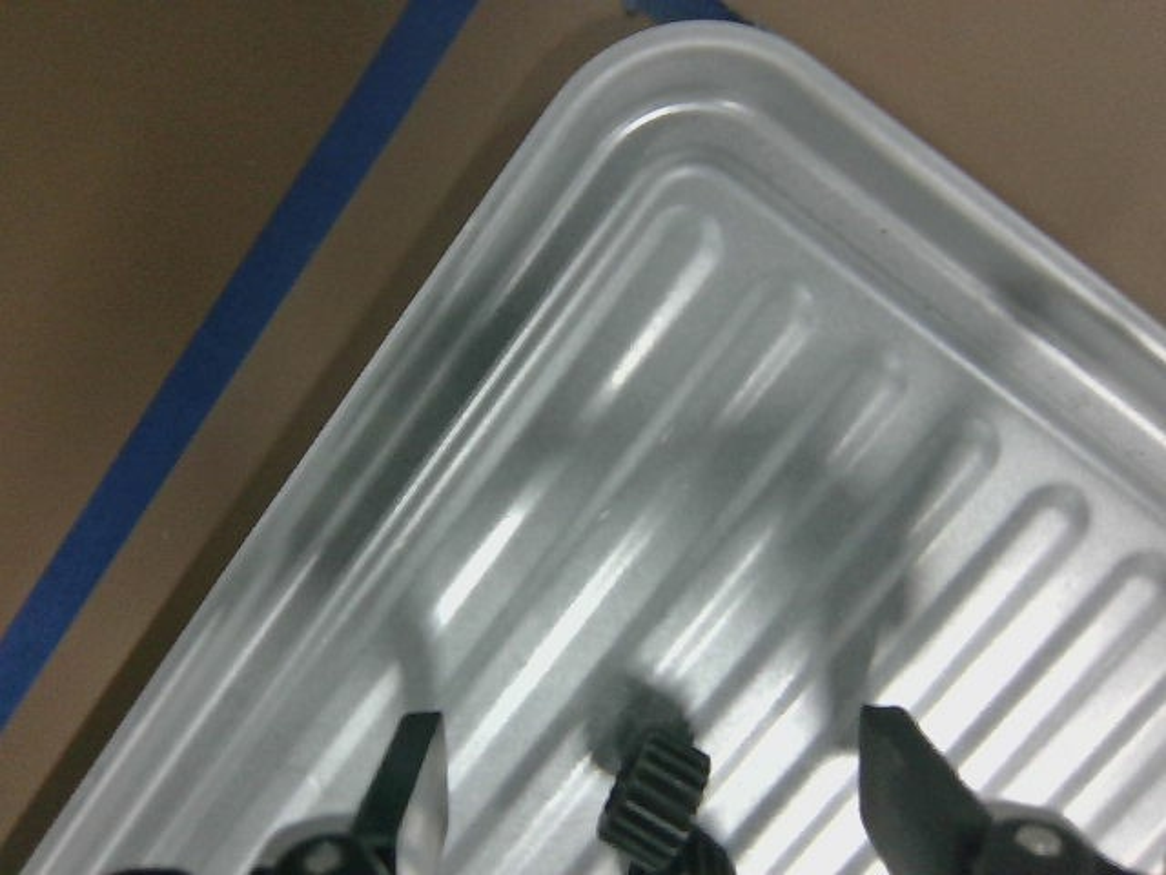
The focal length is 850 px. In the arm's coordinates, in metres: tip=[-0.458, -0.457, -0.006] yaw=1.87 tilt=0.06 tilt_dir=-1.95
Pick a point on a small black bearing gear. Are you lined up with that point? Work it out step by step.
Small black bearing gear: at (656, 802)
Where the gripper would land: (649, 742)
Gap right in the picture ≈ 0.001 m
Gap up in the picture ≈ -0.003 m
Picture right, in the arm's axes = (cos(yaw), sin(yaw)) = (cos(1.87), sin(1.87)) = (-0.295, 0.956)
Picture up, in the arm's axes = (-sin(yaw), cos(yaw)) = (-0.956, -0.295)
Move = gap right × picture right + gap up × picture up = 0.001 × (-0.295, 0.956) + (-0.003) × (-0.956, -0.295) = (0.003, 0.002) m
Target = tip + move = (-0.458, -0.457) + (0.003, 0.002) = (-0.455, -0.455) m
Length of the move = √(0.003² + 0.002²) = 0.004 m
Lined up (within 0.02 m)? 0.004 < 0.02, so yes
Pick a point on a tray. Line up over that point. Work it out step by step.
Tray: at (545, 272)
Where the gripper would land: (649, 742)
Gap right in the picture ≈ -0.016 m
Gap up in the picture ≈ 0.088 m
Picture right, in the arm's axes = (cos(yaw), sin(yaw)) = (cos(1.87), sin(1.87)) = (-0.295, 0.956)
Picture up, in the arm's axes = (-sin(yaw), cos(yaw)) = (-0.956, -0.295)
Move = gap right × picture right + gap up × picture up = -0.016 × (-0.295, 0.956) + 0.088 × (-0.956, -0.295) = (-0.079, -0.041) m
Target = tip + move = (-0.458, -0.457) + (-0.079, -0.041) = (-0.537, -0.498) m
Length of the move = √((-0.079)² + (-0.041)²) = 0.089 m
Lined up to begin with (within 0.02 m)? 0.089 ≥ 0.02, so no
